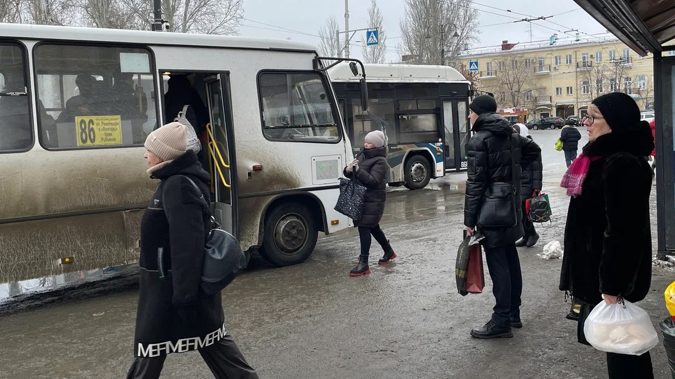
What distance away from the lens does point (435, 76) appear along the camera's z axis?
17094 millimetres

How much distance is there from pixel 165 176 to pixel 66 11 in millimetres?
32994

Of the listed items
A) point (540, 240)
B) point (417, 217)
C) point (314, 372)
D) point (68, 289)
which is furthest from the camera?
point (417, 217)

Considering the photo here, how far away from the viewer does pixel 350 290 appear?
6.59m

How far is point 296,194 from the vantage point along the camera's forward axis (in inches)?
307

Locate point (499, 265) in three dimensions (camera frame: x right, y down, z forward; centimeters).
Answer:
(129, 61, 489)

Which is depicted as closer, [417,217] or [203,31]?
[417,217]

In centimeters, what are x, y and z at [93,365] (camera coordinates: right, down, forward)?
(-189, 136, 474)

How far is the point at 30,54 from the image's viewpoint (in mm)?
6059

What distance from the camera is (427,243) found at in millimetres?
8953

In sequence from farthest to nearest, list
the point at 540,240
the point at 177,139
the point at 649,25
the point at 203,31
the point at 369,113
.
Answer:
the point at 203,31
the point at 369,113
the point at 540,240
the point at 649,25
the point at 177,139

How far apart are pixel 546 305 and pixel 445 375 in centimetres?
191

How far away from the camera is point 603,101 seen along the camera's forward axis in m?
3.50

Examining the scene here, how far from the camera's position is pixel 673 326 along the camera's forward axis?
311 cm

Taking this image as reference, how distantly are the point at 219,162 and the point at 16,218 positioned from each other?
229cm

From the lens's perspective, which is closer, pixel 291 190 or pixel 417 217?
pixel 291 190

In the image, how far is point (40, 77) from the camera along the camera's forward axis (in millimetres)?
6125

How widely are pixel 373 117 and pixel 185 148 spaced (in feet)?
41.5

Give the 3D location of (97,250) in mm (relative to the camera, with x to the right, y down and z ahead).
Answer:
(-2499, 634, 6383)

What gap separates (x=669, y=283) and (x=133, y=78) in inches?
234

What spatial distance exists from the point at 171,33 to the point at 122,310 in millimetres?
3114

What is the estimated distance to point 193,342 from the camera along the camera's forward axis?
10.8 feet

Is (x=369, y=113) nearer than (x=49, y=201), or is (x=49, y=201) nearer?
(x=49, y=201)
